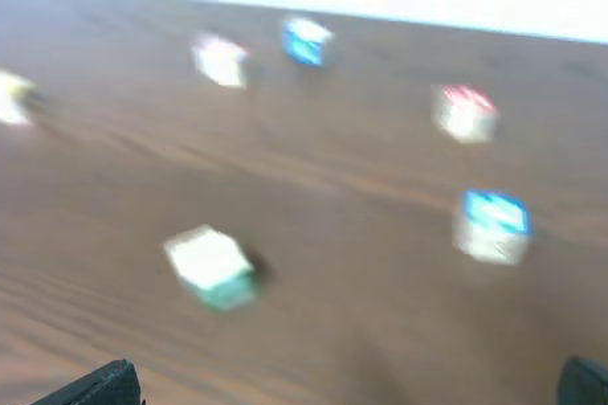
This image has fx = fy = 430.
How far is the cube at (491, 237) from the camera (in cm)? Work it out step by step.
Physical size ≈ 4.6 cm
Edge pixels: (488, 261), (499, 193)
Apparent size = √((499 - 488)² + (261 - 193)²) = 69 px
Depth = focal length × physical size / apparent size = 430 × 4.6 / 69 = 28.7 cm
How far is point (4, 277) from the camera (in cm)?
27.8
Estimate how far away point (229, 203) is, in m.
0.32
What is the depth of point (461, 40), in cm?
51.6
